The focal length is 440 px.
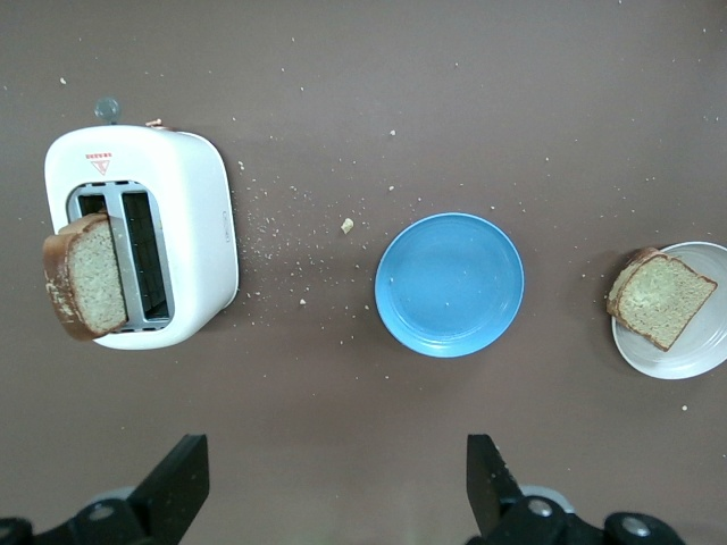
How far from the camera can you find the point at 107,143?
0.400 metres

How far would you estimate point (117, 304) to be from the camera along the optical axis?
1.414 feet

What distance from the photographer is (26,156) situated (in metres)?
0.555

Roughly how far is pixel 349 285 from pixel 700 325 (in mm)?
496

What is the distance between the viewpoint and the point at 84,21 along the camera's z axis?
1.707 ft

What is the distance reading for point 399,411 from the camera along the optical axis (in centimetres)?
64.9

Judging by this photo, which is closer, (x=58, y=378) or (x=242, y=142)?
(x=242, y=142)

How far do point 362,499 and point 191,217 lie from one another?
1.652ft

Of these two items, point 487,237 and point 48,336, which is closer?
point 487,237

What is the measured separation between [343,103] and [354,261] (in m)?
0.202

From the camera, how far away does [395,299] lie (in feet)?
1.968

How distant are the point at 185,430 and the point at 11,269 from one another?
324mm

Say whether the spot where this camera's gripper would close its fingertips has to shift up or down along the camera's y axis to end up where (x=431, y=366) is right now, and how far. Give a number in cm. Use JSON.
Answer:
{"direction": "down", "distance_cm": 6.5}

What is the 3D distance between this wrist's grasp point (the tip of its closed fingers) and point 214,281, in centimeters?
36.5

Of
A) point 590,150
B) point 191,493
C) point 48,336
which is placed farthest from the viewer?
point 48,336

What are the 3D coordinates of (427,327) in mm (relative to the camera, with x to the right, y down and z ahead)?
(84, 69, 612)

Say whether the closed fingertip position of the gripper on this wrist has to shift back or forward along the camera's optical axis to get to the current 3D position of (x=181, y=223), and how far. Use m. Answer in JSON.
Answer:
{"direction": "forward", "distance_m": 0.261}

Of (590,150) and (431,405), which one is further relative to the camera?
(431,405)

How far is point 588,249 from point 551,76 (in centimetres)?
23.0

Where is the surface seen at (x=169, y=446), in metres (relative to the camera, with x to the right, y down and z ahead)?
(-0.297, 0.254, 0.656)

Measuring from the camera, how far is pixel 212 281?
48.3 cm

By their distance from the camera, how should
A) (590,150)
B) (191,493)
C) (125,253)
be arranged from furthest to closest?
1. (590,150)
2. (125,253)
3. (191,493)

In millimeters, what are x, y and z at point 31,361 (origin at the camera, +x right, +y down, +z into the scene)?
(-478, 119, 621)

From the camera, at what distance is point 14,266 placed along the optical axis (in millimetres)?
588

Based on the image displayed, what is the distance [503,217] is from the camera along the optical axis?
0.585 m

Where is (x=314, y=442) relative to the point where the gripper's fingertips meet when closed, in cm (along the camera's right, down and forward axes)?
(-7.0, 18.5, 49.5)

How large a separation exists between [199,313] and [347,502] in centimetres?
41.3
